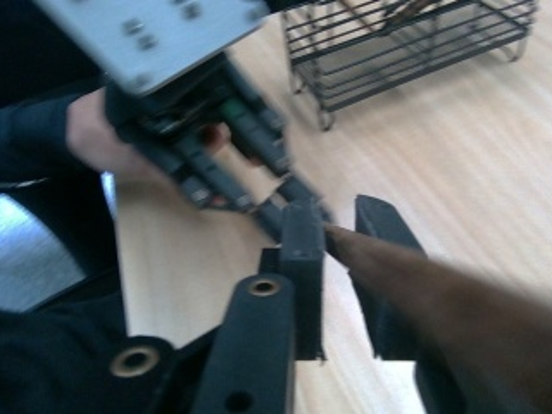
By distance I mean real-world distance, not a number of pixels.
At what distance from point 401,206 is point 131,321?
199 mm

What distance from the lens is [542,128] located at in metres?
0.28

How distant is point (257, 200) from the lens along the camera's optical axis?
0.29 metres

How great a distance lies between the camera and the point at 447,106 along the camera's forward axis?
319mm

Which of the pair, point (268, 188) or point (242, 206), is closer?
point (242, 206)

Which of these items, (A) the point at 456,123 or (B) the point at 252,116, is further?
(A) the point at 456,123

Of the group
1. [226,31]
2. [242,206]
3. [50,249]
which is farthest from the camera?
[50,249]

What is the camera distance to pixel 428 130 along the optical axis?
0.31 m

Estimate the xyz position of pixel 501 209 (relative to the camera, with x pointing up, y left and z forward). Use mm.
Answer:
(-2, -156, 249)

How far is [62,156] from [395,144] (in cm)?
24.8

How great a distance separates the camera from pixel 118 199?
321 mm

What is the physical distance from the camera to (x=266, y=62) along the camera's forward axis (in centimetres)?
40.9

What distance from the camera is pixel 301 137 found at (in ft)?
1.07

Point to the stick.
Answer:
(421, 285)

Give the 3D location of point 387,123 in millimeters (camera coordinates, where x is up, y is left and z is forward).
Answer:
(73, -97, 320)

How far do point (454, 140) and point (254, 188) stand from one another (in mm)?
167

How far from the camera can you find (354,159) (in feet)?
0.99
